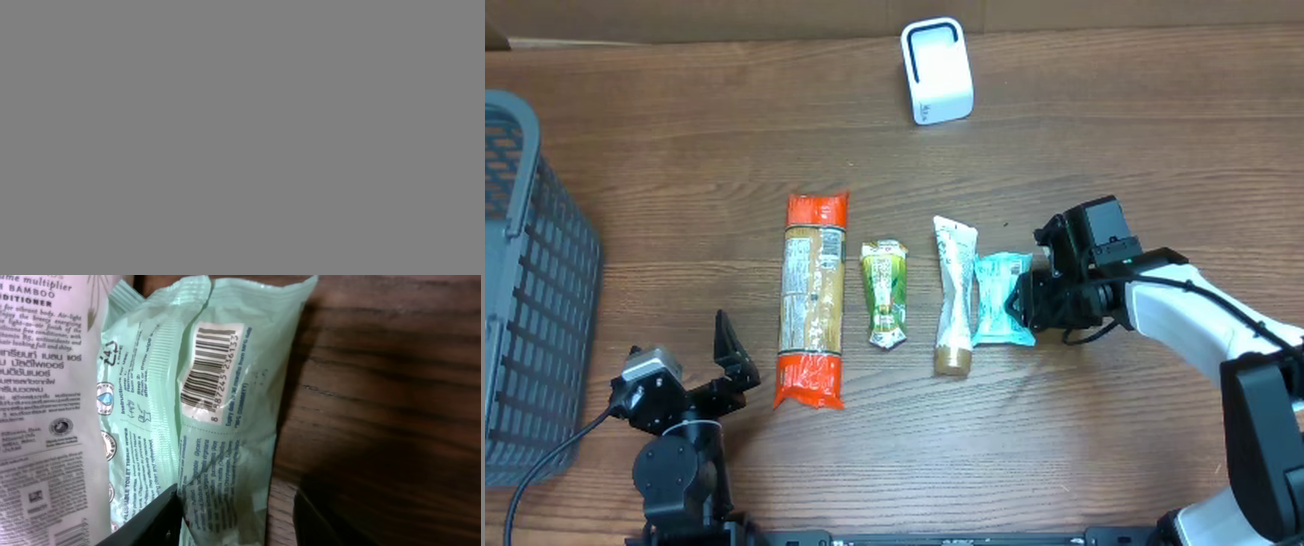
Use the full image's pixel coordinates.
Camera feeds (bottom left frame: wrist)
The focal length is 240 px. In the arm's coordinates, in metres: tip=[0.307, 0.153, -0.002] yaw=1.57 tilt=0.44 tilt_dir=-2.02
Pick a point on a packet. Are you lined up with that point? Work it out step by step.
Packet: at (225, 411)
Where the gripper would land: (237, 499)
Offset right in the picture ~ 0.000 m
Offset up in the picture ~ 0.037 m
Picture right, in the arm's axes = (cos(yaw), sin(yaw)) = (cos(1.57), sin(1.57)) = (0.001, 1.000)
Picture up, in the arm's axes = (-sin(yaw), cos(yaw)) = (-1.000, 0.001)
Move = offset right * picture right + offset up * picture up = 0.000 * (0.001, 1.000) + 0.037 * (-1.000, 0.001) = (-0.037, 0.000) m
Target = tip + move = (0.307, 0.153) + (-0.037, 0.000) = (0.270, 0.153) m
Length of the move = sqrt((-0.037)**2 + 0.000**2) = 0.037 m
Lined up (within 0.02 m)? 0.037 >= 0.02, so no
